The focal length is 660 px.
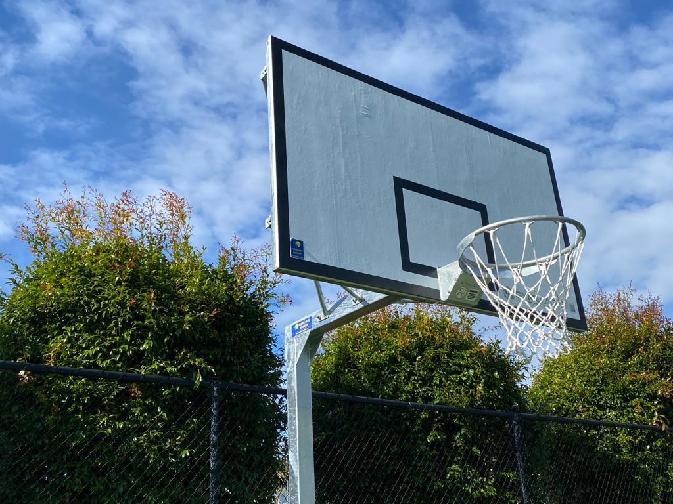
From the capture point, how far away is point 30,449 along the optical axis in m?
4.37

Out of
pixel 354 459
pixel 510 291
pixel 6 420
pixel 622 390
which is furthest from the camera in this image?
pixel 622 390

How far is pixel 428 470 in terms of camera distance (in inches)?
249

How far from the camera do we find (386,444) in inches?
253

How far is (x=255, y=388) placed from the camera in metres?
4.68

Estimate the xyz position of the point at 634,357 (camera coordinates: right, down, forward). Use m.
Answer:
(3.92, 1.39, 8.63)

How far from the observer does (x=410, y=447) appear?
21.1 ft

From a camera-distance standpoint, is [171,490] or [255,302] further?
[255,302]

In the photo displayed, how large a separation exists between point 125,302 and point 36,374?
0.78 m

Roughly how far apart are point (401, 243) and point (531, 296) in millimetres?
1160

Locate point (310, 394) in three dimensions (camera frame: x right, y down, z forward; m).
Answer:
(-0.19, 1.06, 4.89)

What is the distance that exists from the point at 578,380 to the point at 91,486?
6517 millimetres

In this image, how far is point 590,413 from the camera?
8453 mm

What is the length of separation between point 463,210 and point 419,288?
3.67 feet

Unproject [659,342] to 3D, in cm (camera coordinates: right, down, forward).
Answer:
(432, 121, 877)

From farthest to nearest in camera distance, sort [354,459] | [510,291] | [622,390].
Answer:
1. [622,390]
2. [354,459]
3. [510,291]

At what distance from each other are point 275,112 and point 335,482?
3.44 metres

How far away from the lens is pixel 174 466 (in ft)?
15.2

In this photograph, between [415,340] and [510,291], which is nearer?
[510,291]

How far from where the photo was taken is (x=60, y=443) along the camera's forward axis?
438 cm

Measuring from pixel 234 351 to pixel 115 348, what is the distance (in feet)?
3.01

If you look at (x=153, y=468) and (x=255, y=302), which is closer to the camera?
(x=153, y=468)

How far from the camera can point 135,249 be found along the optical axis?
521cm
